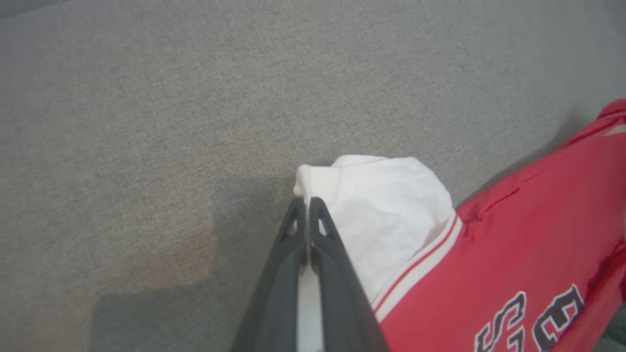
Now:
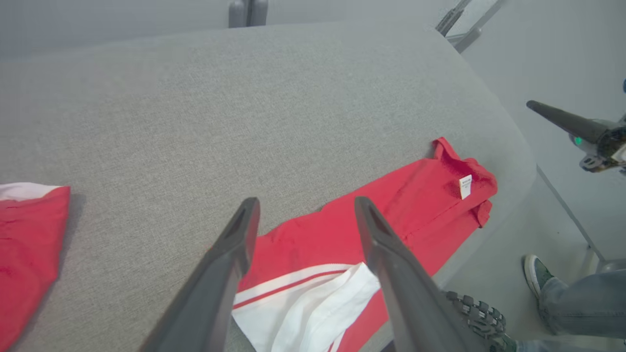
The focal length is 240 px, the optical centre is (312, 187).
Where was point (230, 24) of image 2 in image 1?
out of view
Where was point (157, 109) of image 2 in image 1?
[162, 170]
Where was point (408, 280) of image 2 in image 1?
on the gripper
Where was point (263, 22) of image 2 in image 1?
out of view
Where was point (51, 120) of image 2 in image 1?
out of view
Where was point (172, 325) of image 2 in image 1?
on the gripper
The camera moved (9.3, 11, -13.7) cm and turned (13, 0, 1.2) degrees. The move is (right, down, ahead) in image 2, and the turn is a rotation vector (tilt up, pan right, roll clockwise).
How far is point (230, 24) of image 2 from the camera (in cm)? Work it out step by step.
Match in image 1: out of view, so can't triangulate
Estimated depth ≈ 61.4 cm
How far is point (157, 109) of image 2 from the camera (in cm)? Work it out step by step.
Match in image 1: (162, 170)
Lens distortion: small
Without the rotation = (162, 170) rotated by (-13, 0, -1.2) degrees = (161, 228)
Shift in y = 228 - 109 = 119 px
Pixels from centre = 228 - 187 = 41 px
Depth = (focal length * move down - pixels from centre * move ahead) / shift = (240 * 11 - 41 * (-13.7)) / 119 = (2640 - (-561.7)) / 119 = 3201.7 / 119 = 26.9 cm
